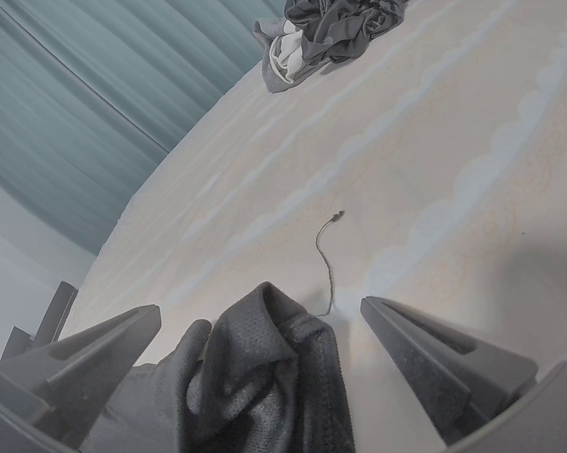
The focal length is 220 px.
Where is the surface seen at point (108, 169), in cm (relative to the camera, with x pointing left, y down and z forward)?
(141.0, -42.8, 138.4)

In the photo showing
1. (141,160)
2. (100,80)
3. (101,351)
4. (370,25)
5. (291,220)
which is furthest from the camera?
(141,160)

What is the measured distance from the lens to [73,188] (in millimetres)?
1393

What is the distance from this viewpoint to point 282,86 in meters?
0.305

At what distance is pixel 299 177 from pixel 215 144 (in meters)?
0.323

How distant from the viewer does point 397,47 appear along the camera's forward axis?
0.549 ft

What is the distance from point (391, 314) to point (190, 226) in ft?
0.785

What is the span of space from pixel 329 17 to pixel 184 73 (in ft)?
4.412

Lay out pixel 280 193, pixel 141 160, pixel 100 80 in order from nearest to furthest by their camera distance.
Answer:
pixel 280 193 → pixel 100 80 → pixel 141 160

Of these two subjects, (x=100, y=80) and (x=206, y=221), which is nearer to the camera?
(x=206, y=221)

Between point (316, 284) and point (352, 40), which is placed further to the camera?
point (352, 40)

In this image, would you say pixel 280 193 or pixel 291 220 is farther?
pixel 280 193

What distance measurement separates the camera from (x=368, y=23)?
20.1 cm

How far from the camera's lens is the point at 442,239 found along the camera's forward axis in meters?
0.080

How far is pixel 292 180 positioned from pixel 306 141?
1.80 inches

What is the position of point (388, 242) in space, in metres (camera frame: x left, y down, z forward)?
(-0.047, 0.008, 0.095)

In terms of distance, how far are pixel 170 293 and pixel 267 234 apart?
0.408 feet

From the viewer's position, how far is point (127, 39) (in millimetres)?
837

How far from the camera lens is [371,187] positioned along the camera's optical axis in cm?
11.6

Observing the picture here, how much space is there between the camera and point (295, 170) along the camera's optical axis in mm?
172

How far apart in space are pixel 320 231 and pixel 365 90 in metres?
0.139

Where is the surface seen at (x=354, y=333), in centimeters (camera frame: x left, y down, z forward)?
(-2.9, 4.3, 8.4)

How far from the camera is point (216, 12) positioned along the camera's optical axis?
0.893 meters
